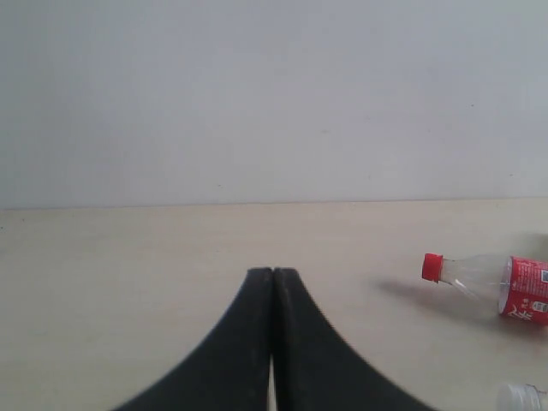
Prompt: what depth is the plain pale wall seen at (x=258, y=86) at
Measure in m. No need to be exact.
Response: 0.63 m

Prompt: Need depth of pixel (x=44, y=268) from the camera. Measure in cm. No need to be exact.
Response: 53 cm

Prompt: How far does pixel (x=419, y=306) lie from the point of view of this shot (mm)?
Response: 466 mm

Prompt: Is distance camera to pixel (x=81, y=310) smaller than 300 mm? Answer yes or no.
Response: no

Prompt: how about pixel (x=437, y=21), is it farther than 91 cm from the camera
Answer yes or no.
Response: no

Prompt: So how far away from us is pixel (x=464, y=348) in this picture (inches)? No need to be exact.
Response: 16 in

